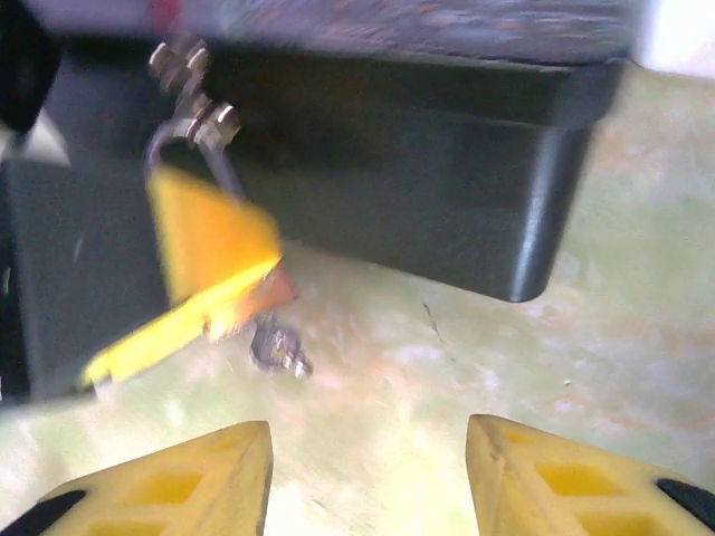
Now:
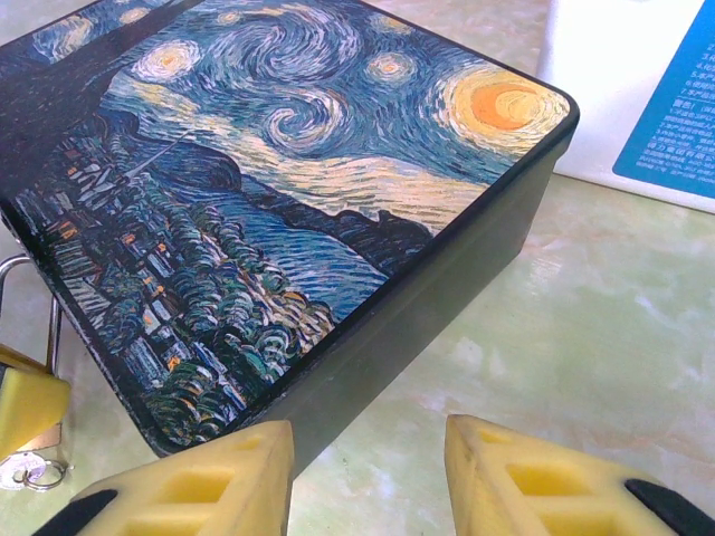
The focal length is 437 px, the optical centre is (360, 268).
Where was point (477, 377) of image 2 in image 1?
[573, 288]
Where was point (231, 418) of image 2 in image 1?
moved
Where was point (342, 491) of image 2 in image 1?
[452, 386]
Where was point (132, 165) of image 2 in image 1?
hidden
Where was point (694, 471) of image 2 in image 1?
out of view
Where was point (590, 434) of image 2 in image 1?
[687, 337]
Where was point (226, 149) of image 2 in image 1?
hidden
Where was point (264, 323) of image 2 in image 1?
moved
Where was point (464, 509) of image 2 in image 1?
on the gripper
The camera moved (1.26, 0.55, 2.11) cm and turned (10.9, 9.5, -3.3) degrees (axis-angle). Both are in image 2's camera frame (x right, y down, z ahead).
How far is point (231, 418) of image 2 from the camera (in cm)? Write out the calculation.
In image 1: it moved, so can't triangulate
Estimated depth ≈ 10.9 cm
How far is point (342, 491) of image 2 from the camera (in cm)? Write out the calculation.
In image 1: (452, 386)
Lens distortion: small
Without the rotation = (452, 386) rotated by (-10.9, -9.5, 3.3) degrees = (372, 481)
Parallax in x = 372 - 342 = 30 px
Pixels from centre = 372 - 360 = 12 px
Depth = (focal length · move right - pixels from centre · move ahead) / parallax = (437 · 1.26 - 12 · 2.11) / 30 = (550.62 - 25.32) / 30 = 525.3 / 30 = 17.5 cm
